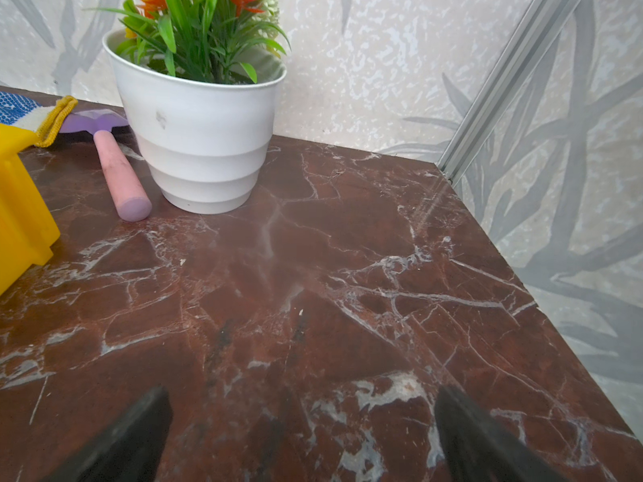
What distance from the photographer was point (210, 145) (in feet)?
0.64

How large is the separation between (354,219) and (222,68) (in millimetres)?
183

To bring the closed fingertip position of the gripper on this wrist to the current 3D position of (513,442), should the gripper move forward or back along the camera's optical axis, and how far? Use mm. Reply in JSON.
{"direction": "back", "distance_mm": 25}

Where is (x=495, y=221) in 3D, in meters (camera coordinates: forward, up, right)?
(0.418, 0.027, 0.254)

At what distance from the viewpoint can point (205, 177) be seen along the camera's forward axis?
0.22m

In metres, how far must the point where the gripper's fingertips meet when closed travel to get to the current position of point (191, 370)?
0.10

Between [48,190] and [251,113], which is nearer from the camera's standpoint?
[251,113]

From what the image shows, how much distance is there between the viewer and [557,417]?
207mm

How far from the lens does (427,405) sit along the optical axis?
0.610 ft

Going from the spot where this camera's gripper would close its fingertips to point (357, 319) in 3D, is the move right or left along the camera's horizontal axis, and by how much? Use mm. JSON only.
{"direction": "right", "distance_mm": 34}

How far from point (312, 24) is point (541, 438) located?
454mm

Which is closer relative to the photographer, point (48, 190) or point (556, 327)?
point (48, 190)

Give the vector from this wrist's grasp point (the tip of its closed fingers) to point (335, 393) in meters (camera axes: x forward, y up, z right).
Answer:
(0.081, -0.041, 0.015)

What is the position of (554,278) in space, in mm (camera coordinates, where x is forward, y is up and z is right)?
(338, -42, 271)

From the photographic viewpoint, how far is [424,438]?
17.2 cm

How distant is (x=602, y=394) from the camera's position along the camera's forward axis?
0.760 ft

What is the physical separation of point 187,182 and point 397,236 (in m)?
0.22

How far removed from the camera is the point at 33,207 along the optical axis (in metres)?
0.17

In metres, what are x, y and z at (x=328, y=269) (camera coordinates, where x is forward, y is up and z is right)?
(0.247, -0.024, 0.005)

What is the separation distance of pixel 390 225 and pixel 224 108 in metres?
0.21

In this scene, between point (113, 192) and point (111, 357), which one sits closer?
point (111, 357)

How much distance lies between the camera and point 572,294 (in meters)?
0.32

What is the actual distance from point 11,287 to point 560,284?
510 millimetres

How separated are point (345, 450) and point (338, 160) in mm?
321

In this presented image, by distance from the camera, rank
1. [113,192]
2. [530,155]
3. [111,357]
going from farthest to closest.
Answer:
[530,155]
[113,192]
[111,357]

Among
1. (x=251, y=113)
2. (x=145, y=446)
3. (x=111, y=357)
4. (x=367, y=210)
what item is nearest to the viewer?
(x=145, y=446)

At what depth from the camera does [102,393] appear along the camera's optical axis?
14.1cm
